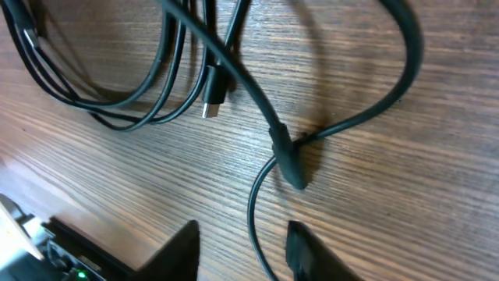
gripper-frame offset to the small plug seen at [215, 88] - 1.3 cm to the left, 4.7 cm up and 3.1 cm forward
